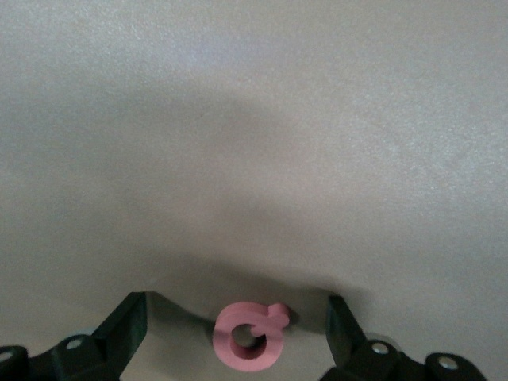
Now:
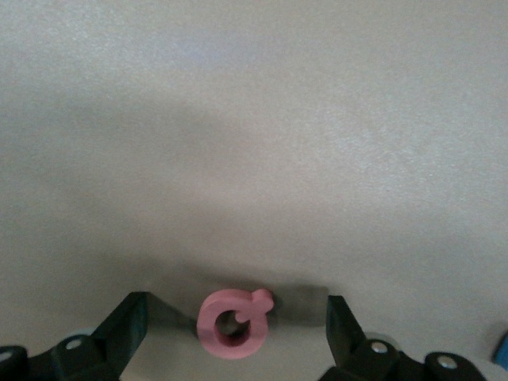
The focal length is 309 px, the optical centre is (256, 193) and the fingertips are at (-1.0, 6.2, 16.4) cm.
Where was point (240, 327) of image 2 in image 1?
[255, 341]
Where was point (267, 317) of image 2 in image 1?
[282, 331]
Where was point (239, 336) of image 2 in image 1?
[254, 350]
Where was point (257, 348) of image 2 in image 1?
[272, 363]
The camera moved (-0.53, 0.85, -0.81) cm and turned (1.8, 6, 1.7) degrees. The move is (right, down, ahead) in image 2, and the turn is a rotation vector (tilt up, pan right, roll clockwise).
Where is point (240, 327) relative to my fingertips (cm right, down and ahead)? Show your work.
Same point in image 1: (255, 341)
Lens distortion: small
With the camera's turn undone = (255, 341) rotated by (-1.8, -6, -1.7) degrees = (227, 354)
Disparity in y = 354 - 327 = 27 px
Pixels from centre = 354 - 193 = 161 px
Depth = (focal length × move down - pixels from centre × move ahead) / disparity = (309 × 0.85 - 161 × (-0.81)) / 27 = (262.65 - (-130.41)) / 27 = 393.06 / 27 = 14.6 cm
Right of the camera = (x - centre x) × depth / focal length = (240 - 256) × 14.6 / 309 = -0.8 cm
Down from the camera = (y - centre y) × depth / focal length = (327 - 193) × 14.6 / 309 = 6.3 cm
From the fingertips = (right, down, depth) - fingertips = (-0.8, 6.3, 14.6) - (-1.0, 6.2, 16.4) = (0.2, 0.1, -1.8) cm
Would closing now pinch that exact spot? yes
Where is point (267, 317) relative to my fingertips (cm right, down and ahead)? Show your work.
Same point in image 1: (282, 331)
Lens distortion: small
With the camera's turn undone = (282, 331) rotated by (-1.8, -6, -1.7) degrees = (254, 342)
Disparity in y = 342 - 317 = 25 px
Pixels from centre = 342 - 193 = 149 px
Depth = (focal length × move down - pixels from centre × move ahead) / disparity = (309 × 0.85 - 149 × (-0.81)) / 25 = (262.65 - (-120.69)) / 25 = 383.34 / 25 = 15.3 cm
Right of the camera = (x - centre x) × depth / focal length = (267 - 256) × 15.3 / 309 = 0.5 cm
Down from the camera = (y - centre y) × depth / focal length = (317 - 193) × 15.3 / 309 = 6.1 cm
From the fingertips = (right, down, depth) - fingertips = (0.5, 6.1, 15.3) - (-1.0, 6.2, 16.4) = (1.5, -0.1, -1.1) cm
Would closing now pinch that exact spot? yes
